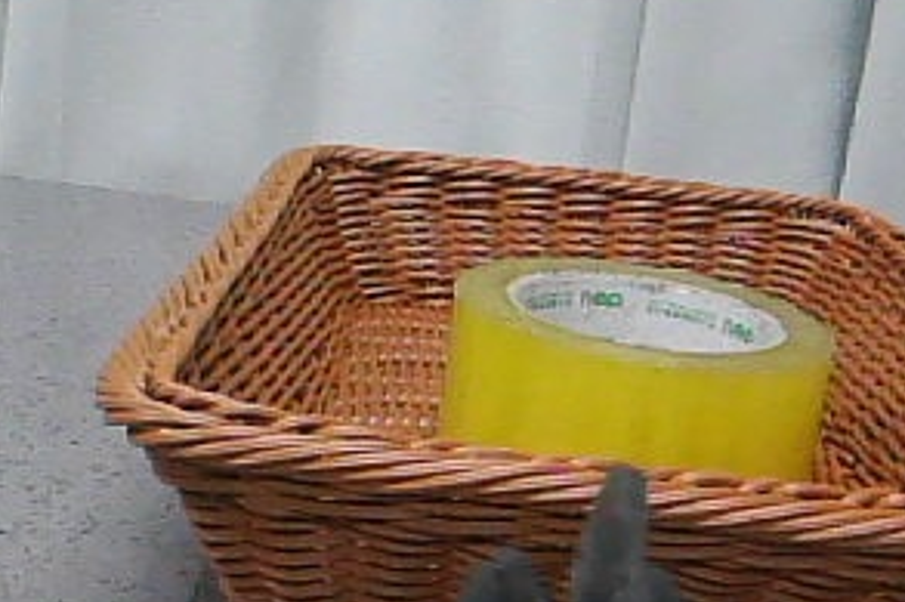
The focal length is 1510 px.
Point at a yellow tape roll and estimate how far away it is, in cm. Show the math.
Pixel: (603, 359)
Edges: (452, 342), (825, 388)
Size in pixels = √((825 − 452)² + (388 − 342)²) = 376 px
Actual size ≈ 10.4 cm
Depth = focal length × actual size / size in pixels = 1510 × 10.4 / 376 = 41.8 cm
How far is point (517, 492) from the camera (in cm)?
29.6
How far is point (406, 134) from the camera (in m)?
0.783
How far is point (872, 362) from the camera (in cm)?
52.1
